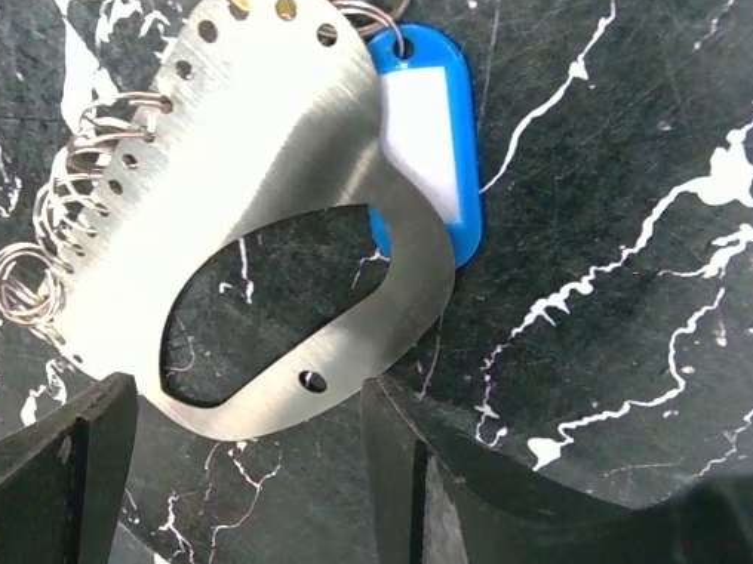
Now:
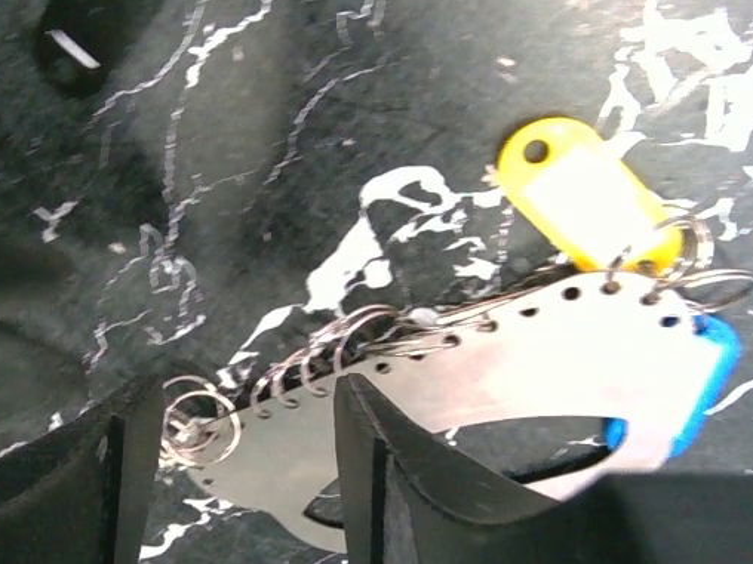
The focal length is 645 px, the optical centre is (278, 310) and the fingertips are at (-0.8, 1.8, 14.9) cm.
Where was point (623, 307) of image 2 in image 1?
[266, 30]
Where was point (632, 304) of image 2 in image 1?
[273, 23]
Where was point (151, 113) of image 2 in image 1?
out of view
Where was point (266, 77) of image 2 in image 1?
out of view
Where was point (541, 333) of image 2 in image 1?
[216, 97]
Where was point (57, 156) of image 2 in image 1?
out of view
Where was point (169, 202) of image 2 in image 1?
out of view
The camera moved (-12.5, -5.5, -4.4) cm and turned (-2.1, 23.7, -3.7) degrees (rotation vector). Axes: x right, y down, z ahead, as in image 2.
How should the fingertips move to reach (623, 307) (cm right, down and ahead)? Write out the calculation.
In image 1: (266, 30)
Lens distortion: small
Corrected for the turn = (266, 30) rotated by (2.1, -23.7, 3.7) degrees = (0, -37)
Shift in x = 0 − 623 = -623 px
Pixels from centre = 0 − 278 = -278 px
Depth = (focal length × move right − pixels from centre × move ahead) ÷ shift = (645 × (-12.5) − (-278) × (-4.4)) ÷ (-623) = (-8062.5 − 1223.2) ÷ (-623) = -9285.7 ÷ (-623) = 14.9 cm
Right of the camera = (x − centre x) × depth ÷ focal length = (623 − 278) × 14.9 ÷ 645 = 8.0 cm
Down from the camera = (y − centre y) × depth ÷ focal length = (307 − 310) × 14.9 ÷ 645 = -0.1 cm
From the fingertips = (right, down, depth) − fingertips = (8.0, -0.1, 14.9) − (-0.8, 1.8, 14.9) = (8.8, -1.9, 0.0) cm
Between the fingers? no
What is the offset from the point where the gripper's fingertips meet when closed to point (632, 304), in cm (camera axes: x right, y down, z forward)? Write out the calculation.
In image 1: (273, 23)
Lens distortion: small
Corrected for the turn = (273, 23) rotated by (2.1, -23.7, 3.7) degrees = (9, -43)
Shift in x = 9 − 632 = -623 px
Pixels from centre = 9 − 278 = -269 px
Depth = (focal length × move right − pixels from centre × move ahead) ÷ shift = (645 × (-12.5) − (-269) × (-4.4)) ÷ (-623) = (-8062.5 − 1183.6) ÷ (-623) = -9246.1 ÷ (-623) = 14.8 cm
Right of the camera = (x − centre x) × depth ÷ focal length = (632 − 278) × 14.8 ÷ 645 = 8.1 cm
Down from the camera = (y − centre y) × depth ÷ focal length = (304 − 310) × 14.8 ÷ 645 = -0.1 cm
From the fingertips = (right, down, depth) − fingertips = (8.1, -0.1, 14.8) − (-0.8, 1.8, 14.9) = (8.9, -1.9, -0.1) cm
Between the fingers? no
